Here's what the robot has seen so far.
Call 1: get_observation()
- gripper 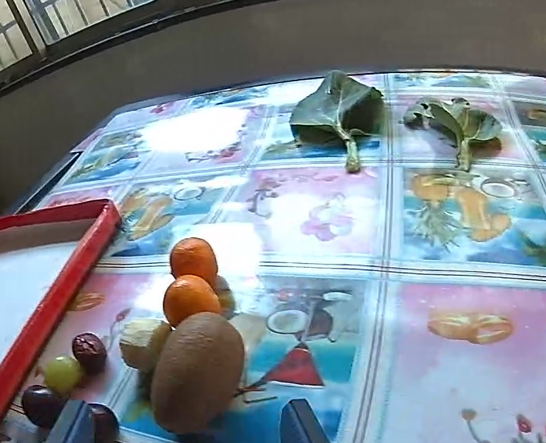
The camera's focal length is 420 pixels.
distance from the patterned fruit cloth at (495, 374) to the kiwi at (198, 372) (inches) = 6
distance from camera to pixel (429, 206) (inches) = 12
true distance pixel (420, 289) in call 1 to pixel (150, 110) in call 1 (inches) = 20
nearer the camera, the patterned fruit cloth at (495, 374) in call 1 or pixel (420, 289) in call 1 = patterned fruit cloth at (495, 374) in call 1
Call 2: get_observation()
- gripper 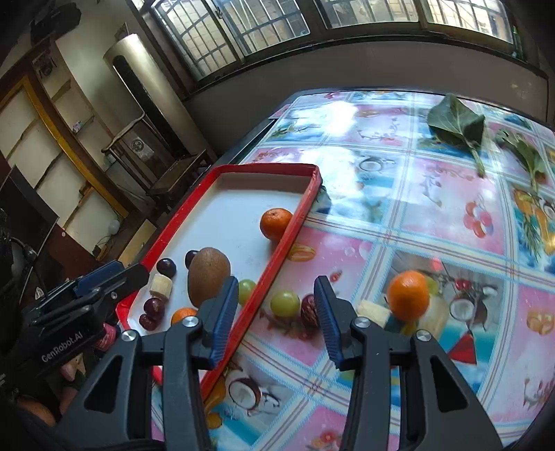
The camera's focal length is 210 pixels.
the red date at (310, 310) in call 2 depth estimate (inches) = 6
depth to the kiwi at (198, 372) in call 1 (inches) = 7
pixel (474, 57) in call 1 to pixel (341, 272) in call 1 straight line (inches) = 44
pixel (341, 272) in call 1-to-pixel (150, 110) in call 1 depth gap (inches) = 14
